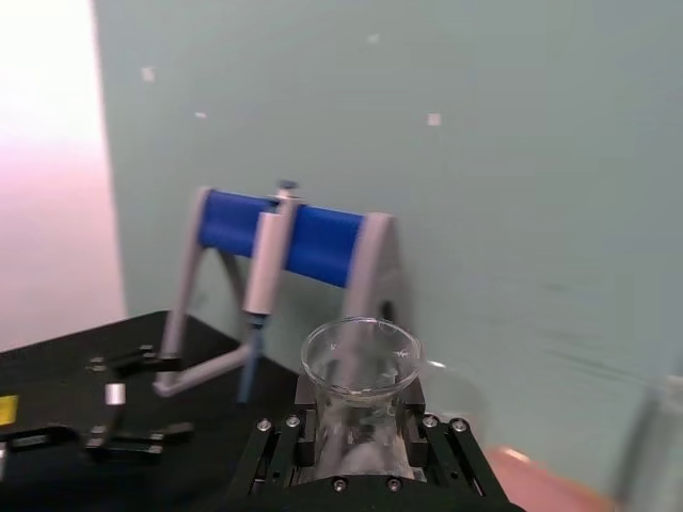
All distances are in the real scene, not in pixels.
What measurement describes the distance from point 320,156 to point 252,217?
12.1 cm

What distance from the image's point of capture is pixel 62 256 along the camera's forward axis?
918 mm

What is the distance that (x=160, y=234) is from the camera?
839 millimetres

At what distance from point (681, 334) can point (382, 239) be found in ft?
0.774

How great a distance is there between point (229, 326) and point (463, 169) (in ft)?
1.635

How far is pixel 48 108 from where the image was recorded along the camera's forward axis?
0.845 metres

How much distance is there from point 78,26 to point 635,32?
974 millimetres

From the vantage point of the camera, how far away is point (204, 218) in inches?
21.03

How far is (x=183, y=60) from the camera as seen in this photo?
27.13 inches

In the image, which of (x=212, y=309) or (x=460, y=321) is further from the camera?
(x=212, y=309)

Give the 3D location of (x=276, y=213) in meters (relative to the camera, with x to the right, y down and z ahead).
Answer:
(-0.061, -0.042, 0.415)

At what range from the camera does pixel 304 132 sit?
536 mm

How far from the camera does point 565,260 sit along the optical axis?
35.7 cm

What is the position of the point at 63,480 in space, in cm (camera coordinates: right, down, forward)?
(-27.0, 22.0, 40.8)

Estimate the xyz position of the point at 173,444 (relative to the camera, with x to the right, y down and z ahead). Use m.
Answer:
(-0.133, 0.151, 0.335)

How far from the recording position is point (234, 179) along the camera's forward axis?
2.130 feet

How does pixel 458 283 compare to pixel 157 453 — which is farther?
pixel 458 283

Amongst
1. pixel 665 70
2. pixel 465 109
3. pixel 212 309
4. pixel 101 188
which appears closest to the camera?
pixel 665 70

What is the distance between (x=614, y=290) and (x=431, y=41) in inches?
11.01

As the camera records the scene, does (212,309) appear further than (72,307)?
No

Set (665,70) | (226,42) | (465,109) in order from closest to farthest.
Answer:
(665,70) → (465,109) → (226,42)

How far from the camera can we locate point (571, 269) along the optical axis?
1.161 ft

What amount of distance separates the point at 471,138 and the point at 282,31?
30.0 centimetres
